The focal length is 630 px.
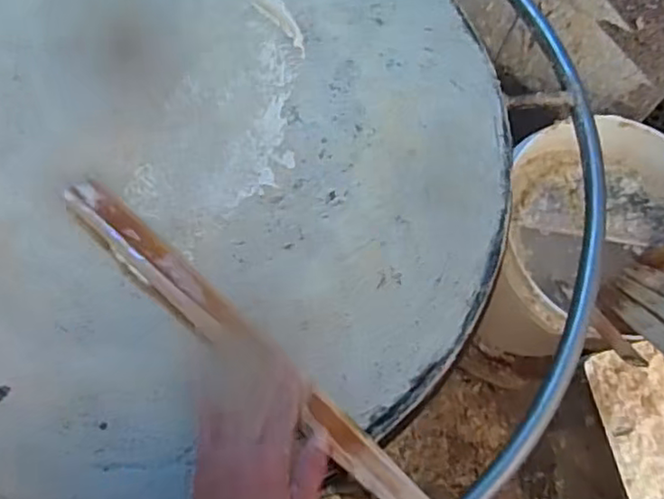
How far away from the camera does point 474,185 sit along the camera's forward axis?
57.3 cm

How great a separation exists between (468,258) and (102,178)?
1.078 feet

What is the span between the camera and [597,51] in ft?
2.95

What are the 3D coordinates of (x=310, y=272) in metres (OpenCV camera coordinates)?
(-0.018, 0.018, 0.546)

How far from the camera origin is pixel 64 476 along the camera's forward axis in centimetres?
50.0

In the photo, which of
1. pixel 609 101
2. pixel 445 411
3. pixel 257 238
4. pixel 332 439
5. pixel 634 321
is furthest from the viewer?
pixel 445 411

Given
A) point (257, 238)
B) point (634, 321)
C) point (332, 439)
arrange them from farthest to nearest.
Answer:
point (634, 321) > point (257, 238) > point (332, 439)

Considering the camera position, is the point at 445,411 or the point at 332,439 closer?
the point at 332,439

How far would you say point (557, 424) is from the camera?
134.0 cm

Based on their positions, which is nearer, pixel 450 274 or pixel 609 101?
pixel 450 274

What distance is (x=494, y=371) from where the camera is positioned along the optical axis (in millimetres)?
1028

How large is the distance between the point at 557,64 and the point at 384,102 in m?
0.20

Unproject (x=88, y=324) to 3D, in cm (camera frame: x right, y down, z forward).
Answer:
(-20.1, 6.1, 52.9)

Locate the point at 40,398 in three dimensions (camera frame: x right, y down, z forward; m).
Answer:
(-0.233, 0.117, 0.516)

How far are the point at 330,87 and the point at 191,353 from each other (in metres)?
0.27

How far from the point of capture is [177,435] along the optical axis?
1.659 feet

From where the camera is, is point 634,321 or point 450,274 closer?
point 450,274

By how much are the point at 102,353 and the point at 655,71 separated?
0.80m

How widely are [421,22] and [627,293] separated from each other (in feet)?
1.43

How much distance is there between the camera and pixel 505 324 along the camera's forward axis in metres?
1.03

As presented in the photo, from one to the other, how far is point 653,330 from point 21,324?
0.64 m

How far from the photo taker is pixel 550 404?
0.53 m

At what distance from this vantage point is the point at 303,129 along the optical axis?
580 mm
